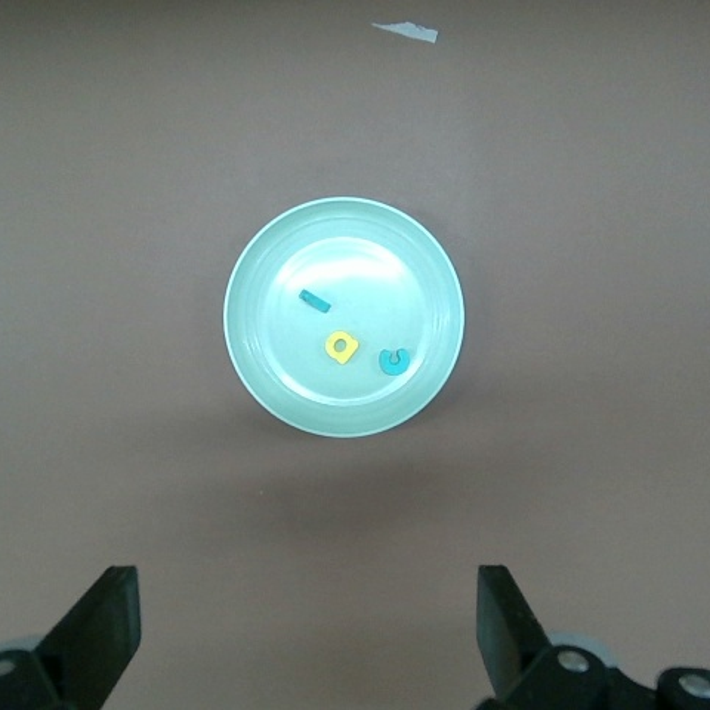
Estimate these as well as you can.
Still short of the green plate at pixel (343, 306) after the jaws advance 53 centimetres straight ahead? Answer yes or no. No.
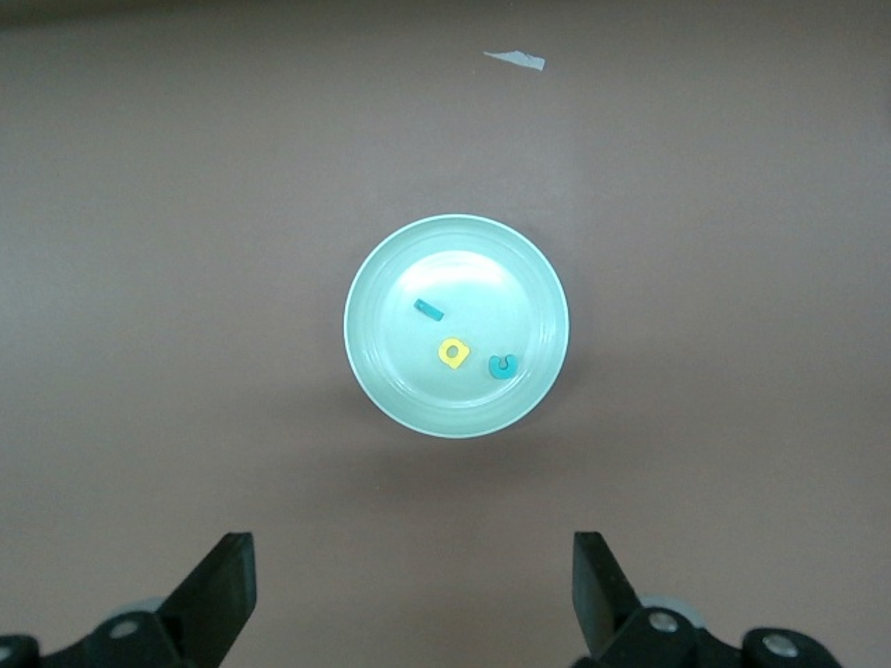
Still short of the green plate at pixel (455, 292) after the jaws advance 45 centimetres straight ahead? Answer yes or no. No.
